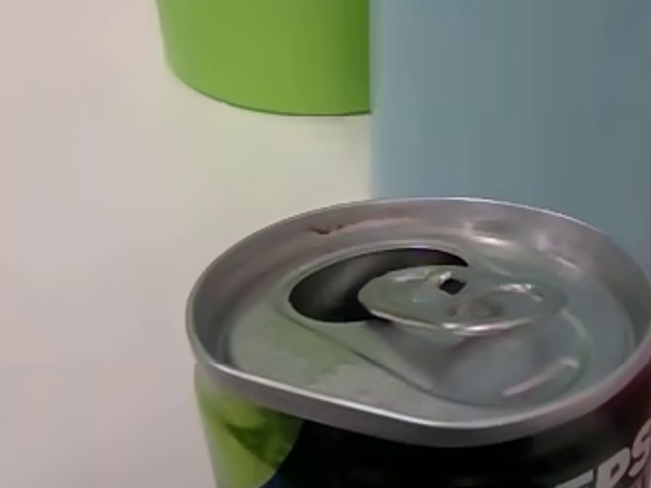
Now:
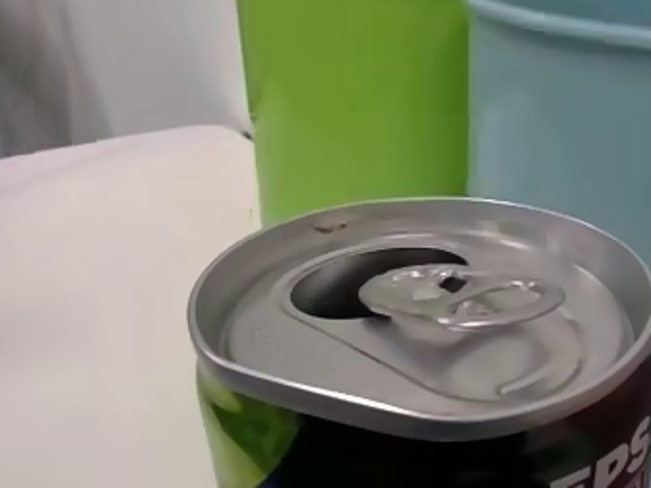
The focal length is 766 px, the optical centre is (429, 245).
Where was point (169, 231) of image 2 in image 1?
out of view
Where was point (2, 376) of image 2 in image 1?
out of view
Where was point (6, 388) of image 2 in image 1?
out of view
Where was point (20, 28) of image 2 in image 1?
out of view
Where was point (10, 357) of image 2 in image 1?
out of view
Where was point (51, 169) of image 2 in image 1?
out of view
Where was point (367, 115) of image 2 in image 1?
out of view
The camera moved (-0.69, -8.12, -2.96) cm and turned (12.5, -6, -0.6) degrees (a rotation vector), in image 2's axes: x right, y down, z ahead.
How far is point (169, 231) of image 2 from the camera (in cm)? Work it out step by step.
Same point in image 1: out of view, so can't triangulate
Depth ≈ 59.3 cm
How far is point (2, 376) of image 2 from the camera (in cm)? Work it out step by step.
Same point in image 1: out of view, so can't triangulate
Depth ≈ 42.0 cm
